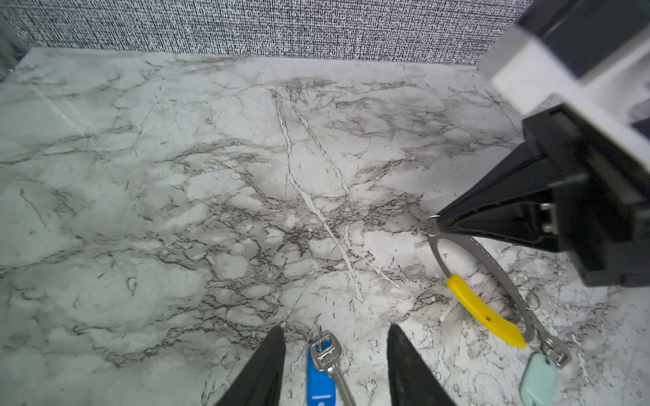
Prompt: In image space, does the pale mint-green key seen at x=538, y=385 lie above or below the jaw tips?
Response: Below

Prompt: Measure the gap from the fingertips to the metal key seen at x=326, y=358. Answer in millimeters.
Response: 114 mm

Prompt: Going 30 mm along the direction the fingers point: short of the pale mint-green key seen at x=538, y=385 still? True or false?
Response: True

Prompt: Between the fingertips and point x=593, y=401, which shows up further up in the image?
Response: The fingertips

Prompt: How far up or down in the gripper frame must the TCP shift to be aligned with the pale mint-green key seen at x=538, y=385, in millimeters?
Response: Down: 130 mm

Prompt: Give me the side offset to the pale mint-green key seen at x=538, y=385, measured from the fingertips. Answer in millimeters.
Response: Right: 179 mm

